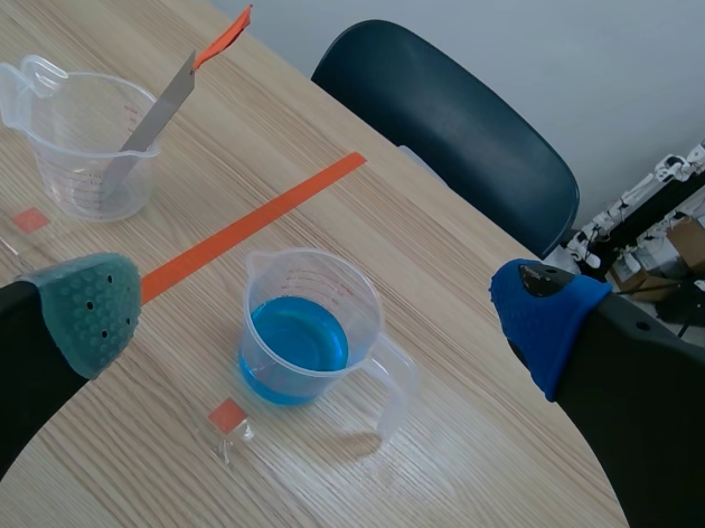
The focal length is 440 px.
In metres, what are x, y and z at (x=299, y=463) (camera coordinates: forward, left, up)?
(0.304, 0.037, -0.139)

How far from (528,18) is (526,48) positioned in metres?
0.078

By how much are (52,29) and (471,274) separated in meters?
0.529

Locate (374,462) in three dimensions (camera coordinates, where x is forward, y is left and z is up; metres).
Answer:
(0.322, -0.016, -0.147)

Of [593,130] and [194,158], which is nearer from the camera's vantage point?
[194,158]

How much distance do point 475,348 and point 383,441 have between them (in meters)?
0.139

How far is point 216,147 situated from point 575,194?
17.11 inches

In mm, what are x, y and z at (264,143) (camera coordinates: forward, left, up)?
(485, 97, 133)

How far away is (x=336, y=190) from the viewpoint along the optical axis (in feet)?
1.578

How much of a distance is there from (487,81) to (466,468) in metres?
1.141

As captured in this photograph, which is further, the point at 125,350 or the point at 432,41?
the point at 432,41

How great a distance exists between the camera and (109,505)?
254 mm

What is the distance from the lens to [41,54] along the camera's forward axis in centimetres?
44.6

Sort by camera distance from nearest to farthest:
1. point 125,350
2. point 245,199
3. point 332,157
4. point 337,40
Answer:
point 125,350 < point 245,199 < point 332,157 < point 337,40

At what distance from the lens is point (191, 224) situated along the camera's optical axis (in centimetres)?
38.9

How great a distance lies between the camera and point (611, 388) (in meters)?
0.079

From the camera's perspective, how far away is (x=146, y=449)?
0.277m

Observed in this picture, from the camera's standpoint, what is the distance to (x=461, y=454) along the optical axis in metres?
0.350

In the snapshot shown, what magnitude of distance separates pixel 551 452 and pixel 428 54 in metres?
0.528

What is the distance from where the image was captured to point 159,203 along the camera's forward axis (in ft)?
1.279

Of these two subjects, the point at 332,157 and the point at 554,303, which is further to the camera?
the point at 332,157

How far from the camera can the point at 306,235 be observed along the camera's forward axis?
0.428m

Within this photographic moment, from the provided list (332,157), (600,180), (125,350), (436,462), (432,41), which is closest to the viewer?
(125,350)
